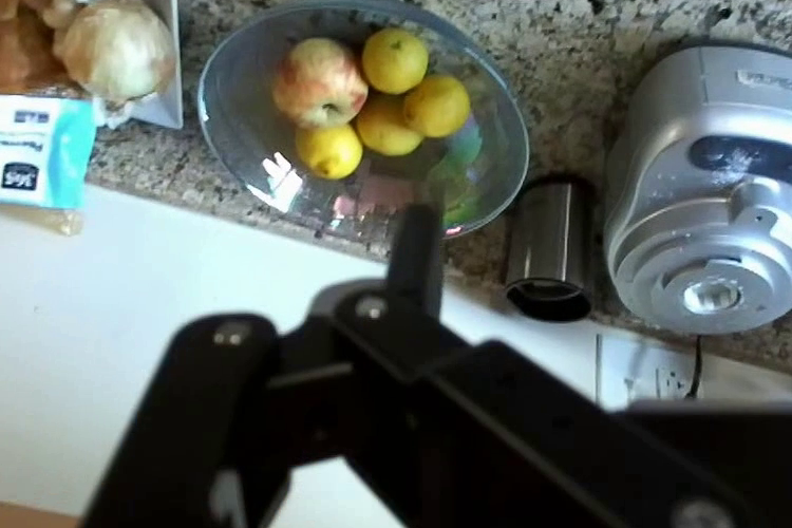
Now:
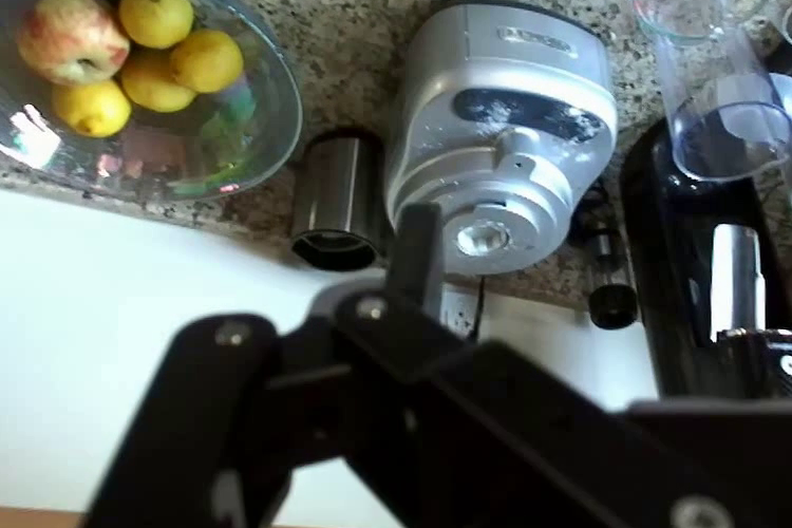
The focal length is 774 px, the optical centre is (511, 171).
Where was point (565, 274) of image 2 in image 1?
[783, 336]
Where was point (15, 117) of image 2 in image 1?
[264, 159]
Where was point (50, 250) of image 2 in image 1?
[284, 285]
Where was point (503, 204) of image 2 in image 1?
[737, 260]
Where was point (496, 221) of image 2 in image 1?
[729, 278]
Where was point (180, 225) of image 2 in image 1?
hidden
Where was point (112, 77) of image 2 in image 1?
[350, 121]
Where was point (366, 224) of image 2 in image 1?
[582, 274]
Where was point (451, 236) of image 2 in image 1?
[677, 291]
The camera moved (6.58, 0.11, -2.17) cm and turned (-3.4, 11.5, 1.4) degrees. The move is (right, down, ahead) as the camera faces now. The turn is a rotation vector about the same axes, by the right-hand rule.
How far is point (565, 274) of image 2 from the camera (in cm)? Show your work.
In image 1: (783, 336)
Lens distortion: small
With the camera's turn undone = (783, 336) rotated by (3.4, -11.5, -1.4) degrees = (619, 277)
Disparity in x = 619 - 565 = 54 px
Pixels from centre = 619 - 511 = 108 px
Depth = (focal length * move right - pixels from centre * move ahead) / disparity = (774 * 6.58 - 108 * (-2.17)) / 54 = (5092.92 - (-234.36)) / 54 = 5327.28 / 54 = 98.7 cm
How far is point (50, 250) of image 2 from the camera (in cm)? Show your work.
In image 1: (284, 285)
Lens distortion: small
With the camera's turn undone = (284, 285) rotated by (3.4, -11.5, -1.4) degrees = (107, 254)
Disparity in x = 107 - 50 = 57 px
Pixels from centre = 107 - 511 = -404 px
Depth = (focal length * move right - pixels from centre * move ahead) / disparity = (774 * 6.58 - (-404) * (-2.17)) / 57 = (5092.92 - 876.68) / 57 = 4216.24 / 57 = 74.0 cm
